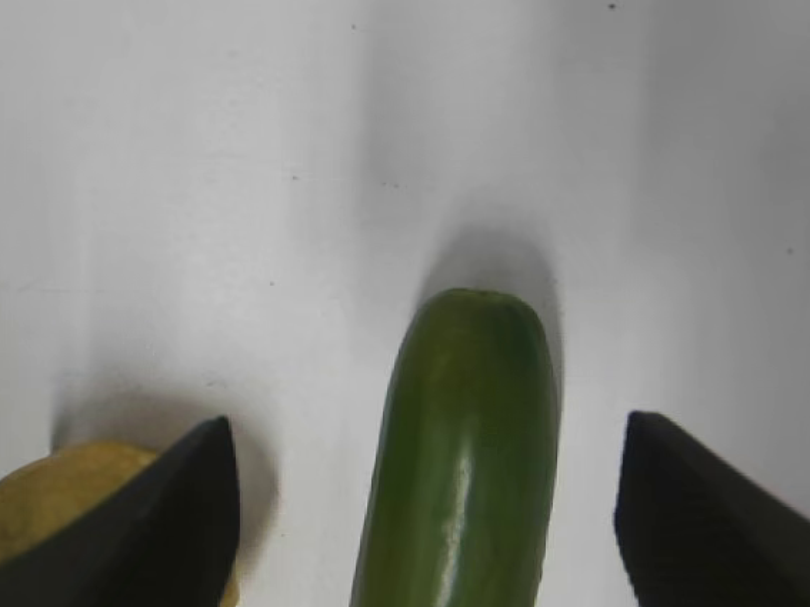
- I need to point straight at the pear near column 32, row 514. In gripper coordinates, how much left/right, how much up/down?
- 95 mm to the left; 41 mm down
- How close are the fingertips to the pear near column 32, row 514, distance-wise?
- ~110 mm
